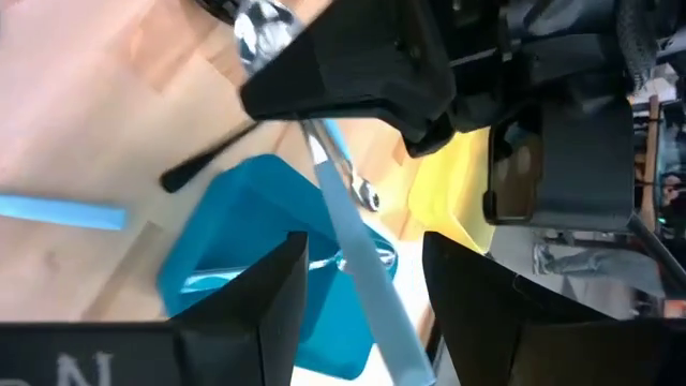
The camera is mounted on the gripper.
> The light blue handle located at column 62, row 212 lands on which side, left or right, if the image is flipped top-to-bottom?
left
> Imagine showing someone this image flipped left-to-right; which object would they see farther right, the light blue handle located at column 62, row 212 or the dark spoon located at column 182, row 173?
the light blue handle
